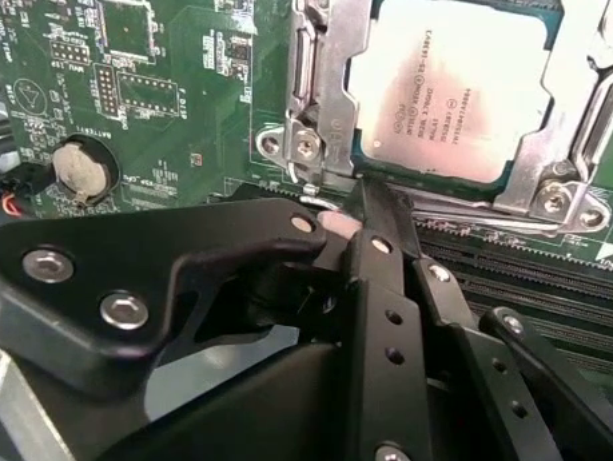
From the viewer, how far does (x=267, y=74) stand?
150 millimetres

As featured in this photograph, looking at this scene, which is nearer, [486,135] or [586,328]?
[486,135]

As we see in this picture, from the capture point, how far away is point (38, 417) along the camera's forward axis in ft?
0.221

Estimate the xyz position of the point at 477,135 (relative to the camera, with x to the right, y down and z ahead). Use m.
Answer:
(0.044, -0.024, 0.133)

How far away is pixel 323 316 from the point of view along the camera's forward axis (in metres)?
0.111

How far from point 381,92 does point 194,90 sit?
0.059m

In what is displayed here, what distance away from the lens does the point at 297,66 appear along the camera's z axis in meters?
0.140

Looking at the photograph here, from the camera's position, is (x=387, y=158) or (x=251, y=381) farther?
(x=387, y=158)

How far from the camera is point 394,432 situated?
0.223 ft

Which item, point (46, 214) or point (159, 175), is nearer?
point (159, 175)

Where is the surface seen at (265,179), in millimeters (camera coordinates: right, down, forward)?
(-13, -16, 170)

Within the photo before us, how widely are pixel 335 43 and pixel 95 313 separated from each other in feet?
0.301

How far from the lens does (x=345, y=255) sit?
12.0 cm

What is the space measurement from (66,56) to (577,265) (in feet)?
0.552

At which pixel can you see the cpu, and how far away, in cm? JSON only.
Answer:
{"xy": [449, 86], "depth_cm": 12.8}

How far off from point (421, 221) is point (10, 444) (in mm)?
118

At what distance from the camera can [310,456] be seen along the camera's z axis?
69mm

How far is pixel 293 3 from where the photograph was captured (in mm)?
132
